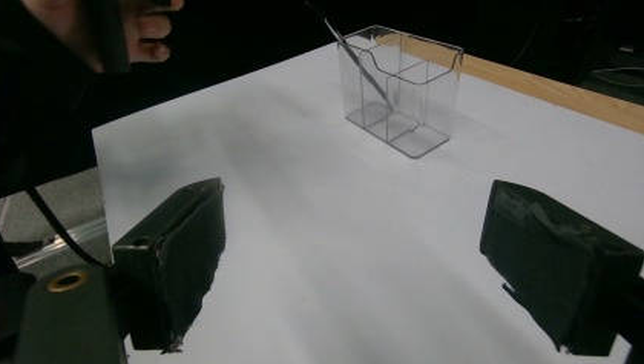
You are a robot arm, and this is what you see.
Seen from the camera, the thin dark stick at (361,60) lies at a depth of 348 mm.
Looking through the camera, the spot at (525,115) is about 391 mm away.
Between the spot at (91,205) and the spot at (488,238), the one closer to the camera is the spot at (488,238).
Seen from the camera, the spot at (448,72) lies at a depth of 305 mm.
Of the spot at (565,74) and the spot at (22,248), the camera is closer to the spot at (22,248).
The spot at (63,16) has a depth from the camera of 266 mm.
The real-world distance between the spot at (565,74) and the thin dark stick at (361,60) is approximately 1532 mm.
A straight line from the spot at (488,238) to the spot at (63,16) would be 344 mm long.
